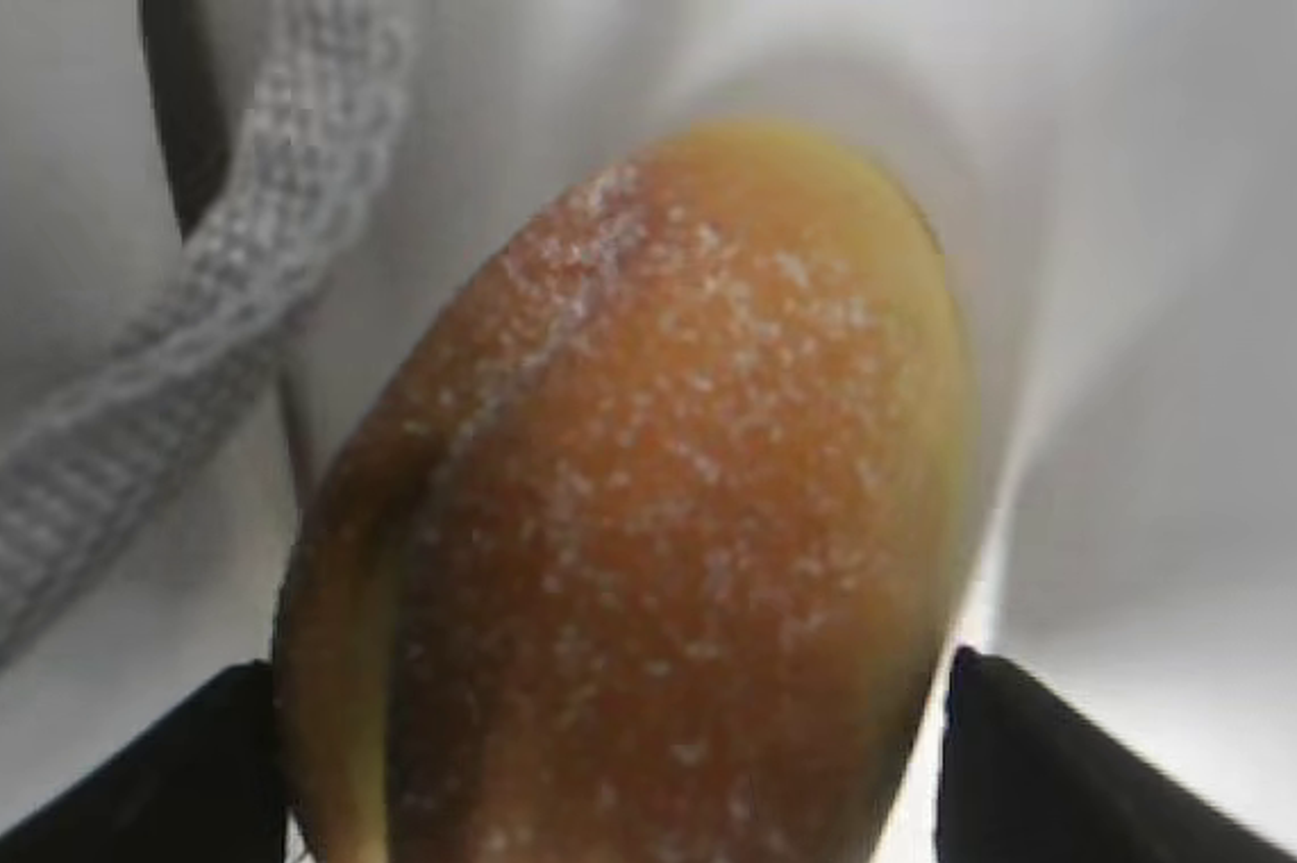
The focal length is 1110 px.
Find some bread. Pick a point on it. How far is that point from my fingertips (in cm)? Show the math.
Where the fingertips would meet: pixel (613, 738), depth ≈ 12.1 cm
Bread: pixel (614, 612), depth ≈ 9.5 cm
Ahead = object depth - fingertip depth = 9.5 - 12.1 = -2.6 cm
Right of the fingertips ≈ 0.0 cm
Down from the fingertips ≈ -1.6 cm
Straight-line distance = √(ahead² + right² + down²) = √((-2.6)² + 0.0² + (-1.6)²) = 3.1 cm
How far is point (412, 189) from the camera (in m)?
0.16
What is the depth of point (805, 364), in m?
0.10
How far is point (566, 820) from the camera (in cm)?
9.5
